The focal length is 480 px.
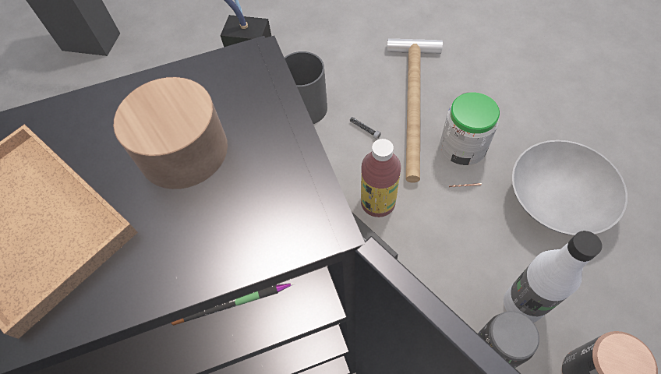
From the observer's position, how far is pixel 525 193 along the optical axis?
2.650 ft

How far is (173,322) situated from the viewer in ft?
1.358

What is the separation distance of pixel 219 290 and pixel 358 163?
1.990 ft

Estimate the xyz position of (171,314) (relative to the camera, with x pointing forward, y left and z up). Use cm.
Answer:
(27.6, 9.2, -7.3)

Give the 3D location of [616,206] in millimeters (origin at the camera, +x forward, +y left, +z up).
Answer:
(759, -454, -30)

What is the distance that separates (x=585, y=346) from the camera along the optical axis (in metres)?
0.621

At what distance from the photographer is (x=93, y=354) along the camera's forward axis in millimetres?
410

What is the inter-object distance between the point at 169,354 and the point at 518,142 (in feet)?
2.312

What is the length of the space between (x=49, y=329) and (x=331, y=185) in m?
0.184

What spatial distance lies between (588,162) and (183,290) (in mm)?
749

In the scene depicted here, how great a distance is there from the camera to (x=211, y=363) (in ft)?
1.320

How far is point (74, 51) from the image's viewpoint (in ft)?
3.399

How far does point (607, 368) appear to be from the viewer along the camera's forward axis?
0.574 meters

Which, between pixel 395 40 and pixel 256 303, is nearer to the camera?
pixel 256 303

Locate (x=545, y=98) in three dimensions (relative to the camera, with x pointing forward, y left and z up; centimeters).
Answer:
(91.9, -41.2, 17.0)

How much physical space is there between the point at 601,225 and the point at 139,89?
2.340 feet

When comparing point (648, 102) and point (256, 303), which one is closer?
point (256, 303)

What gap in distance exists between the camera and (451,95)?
3.064 ft

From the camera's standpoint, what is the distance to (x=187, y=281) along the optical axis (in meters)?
0.283

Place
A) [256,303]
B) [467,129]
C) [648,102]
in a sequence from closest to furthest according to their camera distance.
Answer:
[256,303]
[467,129]
[648,102]

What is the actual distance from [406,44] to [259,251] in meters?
0.785

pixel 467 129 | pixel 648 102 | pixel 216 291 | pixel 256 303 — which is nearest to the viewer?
pixel 216 291
